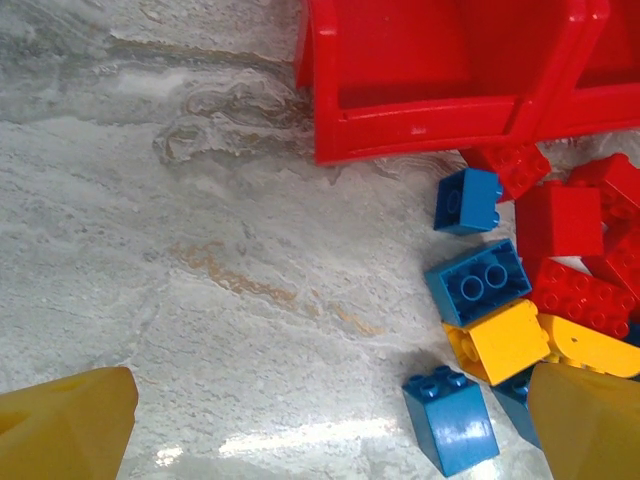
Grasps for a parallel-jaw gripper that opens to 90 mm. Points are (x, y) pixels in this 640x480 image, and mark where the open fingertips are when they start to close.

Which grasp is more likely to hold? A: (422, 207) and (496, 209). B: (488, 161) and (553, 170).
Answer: A

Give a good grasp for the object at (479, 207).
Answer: [[409, 208], [507, 217]]

